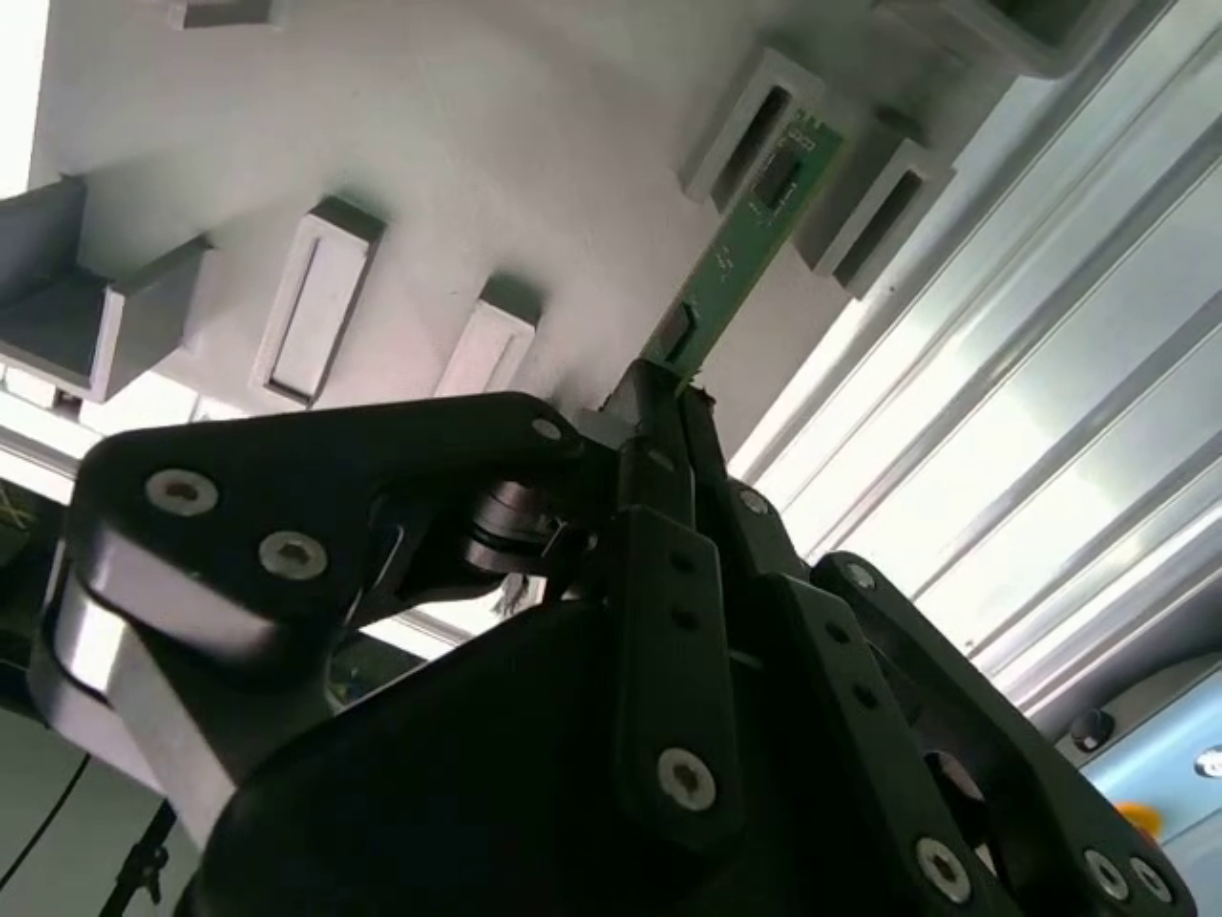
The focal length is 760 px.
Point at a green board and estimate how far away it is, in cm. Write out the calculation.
Pixel: (766, 214)
Endpoints: (670, 367), (822, 122)
Size in pixels = sqrt((822 - 670)^2 + (367 - 122)^2) = 288 px
Actual size ≈ 5.6 cm
Depth = focal length * actual size / size in pixels = 760 * 5.6 / 288 = 14.8 cm
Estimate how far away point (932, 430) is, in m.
0.239
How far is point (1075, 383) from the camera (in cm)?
22.9
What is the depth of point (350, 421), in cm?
9.4
